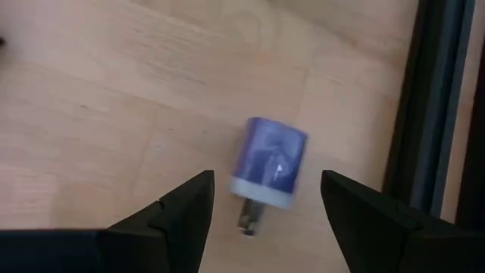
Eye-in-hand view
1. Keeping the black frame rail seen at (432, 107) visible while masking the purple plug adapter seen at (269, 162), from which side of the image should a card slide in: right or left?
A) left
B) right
A) left
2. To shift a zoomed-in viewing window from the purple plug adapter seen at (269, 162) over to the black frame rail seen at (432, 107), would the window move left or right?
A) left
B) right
B) right
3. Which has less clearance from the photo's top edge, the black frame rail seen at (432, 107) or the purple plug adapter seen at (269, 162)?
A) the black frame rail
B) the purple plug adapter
A) the black frame rail
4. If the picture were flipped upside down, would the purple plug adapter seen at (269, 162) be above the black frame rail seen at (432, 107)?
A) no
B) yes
B) yes
